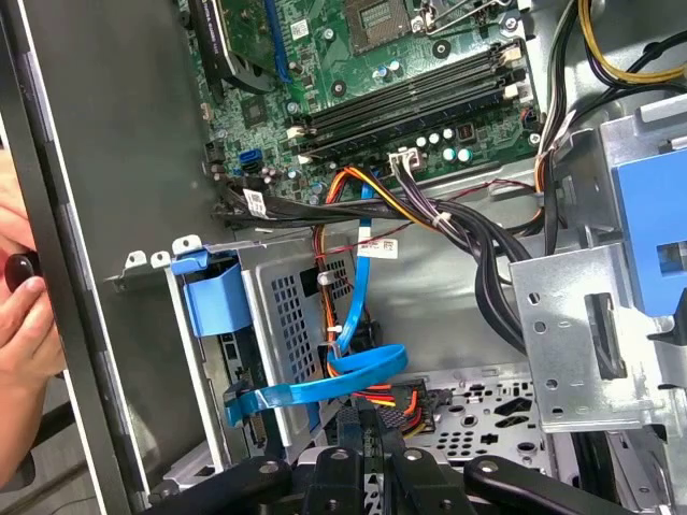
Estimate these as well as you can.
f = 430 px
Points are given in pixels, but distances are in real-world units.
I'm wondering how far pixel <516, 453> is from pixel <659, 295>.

Around 12.3 centimetres

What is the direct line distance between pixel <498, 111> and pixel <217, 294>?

Around 20.9 centimetres

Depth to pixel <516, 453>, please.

Around 21.1 centimetres

